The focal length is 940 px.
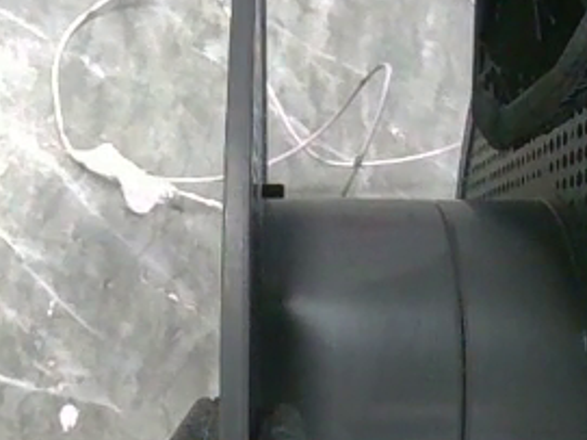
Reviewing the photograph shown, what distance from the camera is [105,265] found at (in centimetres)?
31.4

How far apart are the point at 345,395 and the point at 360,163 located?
0.577 feet

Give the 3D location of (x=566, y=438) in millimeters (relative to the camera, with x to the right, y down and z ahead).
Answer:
(50, 40, 171)

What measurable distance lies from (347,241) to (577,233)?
4.4 cm

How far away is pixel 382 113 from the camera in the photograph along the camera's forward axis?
0.35m

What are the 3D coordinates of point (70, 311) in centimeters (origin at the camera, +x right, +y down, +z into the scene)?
(-7.4, 3.0, 30.8)

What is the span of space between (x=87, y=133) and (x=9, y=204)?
0.119 feet

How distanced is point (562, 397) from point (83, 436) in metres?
0.17

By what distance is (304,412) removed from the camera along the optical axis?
171mm

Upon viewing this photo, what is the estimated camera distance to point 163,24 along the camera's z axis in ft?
1.13

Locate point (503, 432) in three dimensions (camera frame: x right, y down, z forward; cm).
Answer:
(3.9, 3.9, 17.1)

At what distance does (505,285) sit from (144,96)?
7.44 inches

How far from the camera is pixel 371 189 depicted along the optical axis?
33.7 cm

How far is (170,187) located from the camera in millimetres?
326

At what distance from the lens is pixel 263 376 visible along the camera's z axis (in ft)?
0.56

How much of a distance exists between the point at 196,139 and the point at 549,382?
0.619 ft

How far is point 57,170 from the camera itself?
322mm

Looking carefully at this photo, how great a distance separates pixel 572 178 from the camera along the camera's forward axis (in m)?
0.18
